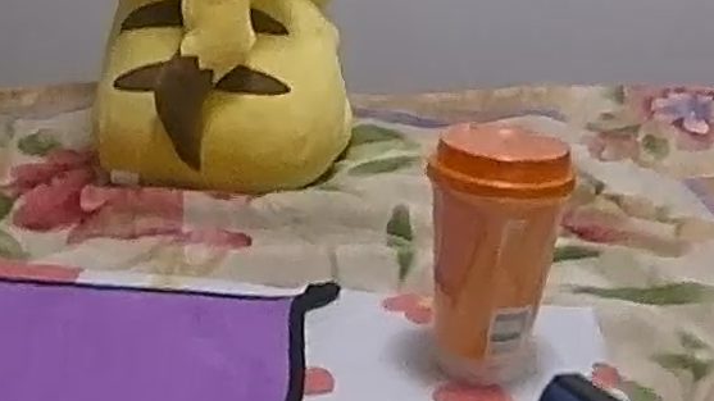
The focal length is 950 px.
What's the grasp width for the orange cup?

6.6 cm

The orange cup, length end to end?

14.3 cm

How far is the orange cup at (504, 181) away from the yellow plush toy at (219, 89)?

38.6 cm

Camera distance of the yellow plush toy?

82.4 cm

